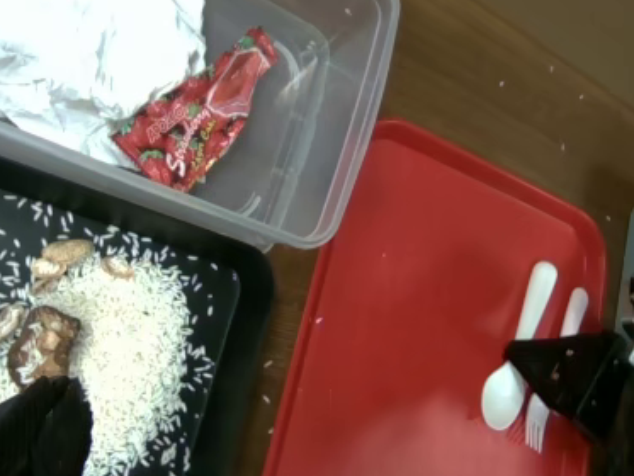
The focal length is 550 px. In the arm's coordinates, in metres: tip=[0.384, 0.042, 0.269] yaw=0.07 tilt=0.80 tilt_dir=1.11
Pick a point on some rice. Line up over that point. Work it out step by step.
Rice: at (123, 327)
Where the gripper would land: (139, 348)
Offset right in the image ≈ -0.010 m
Offset up in the image ≈ 0.012 m
Image right, in the arm's axes = (cos(yaw), sin(yaw)) = (cos(0.07), sin(0.07)) = (0.998, 0.070)
Image up, in the arm's axes = (-sin(yaw), cos(yaw)) = (-0.070, 0.998)
Move = offset right × image right + offset up × image up = -0.010 × (0.998, 0.070) + 0.012 × (-0.070, 0.998) = (-0.011, 0.011) m
New position = tip + move = (0.384, 0.042) + (-0.011, 0.011) = (0.373, 0.053) m
Length of the move = √((-0.011)² + 0.011²) = 0.016 m
Lined up before moving (within 0.02 m)? 0.016 < 0.02, so yes
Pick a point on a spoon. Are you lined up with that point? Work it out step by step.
Spoon: at (503, 398)
Where the gripper would land: (139, 348)
Offset right in the image ≈ 0.286 m
Offset up in the image ≈ -0.043 m
Image right, in the arm's axes = (cos(yaw), sin(yaw)) = (cos(0.07), sin(0.07)) = (0.998, 0.070)
Image up, in the arm's axes = (-sin(yaw), cos(yaw)) = (-0.070, 0.998)
Move = offset right × image right + offset up × image up = 0.286 × (0.998, 0.070) + (-0.043) × (-0.070, 0.998) = (0.288, -0.023) m
New position = tip + move = (0.384, 0.042) + (0.288, -0.023) = (0.672, 0.019) m
Length of the move = √(0.288² + (-0.023)²) = 0.289 m
Lined up (within 0.02 m)? 0.289 ≥ 0.02, so no
